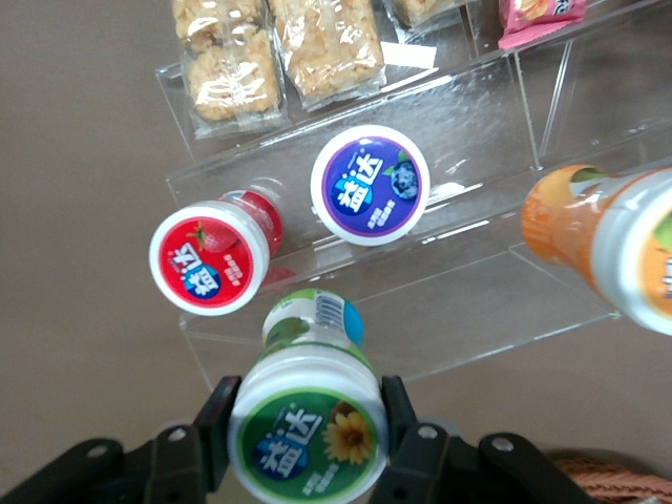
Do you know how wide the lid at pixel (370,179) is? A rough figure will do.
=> About 54 millimeters
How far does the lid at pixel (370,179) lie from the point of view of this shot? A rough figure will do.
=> About 182 millimeters
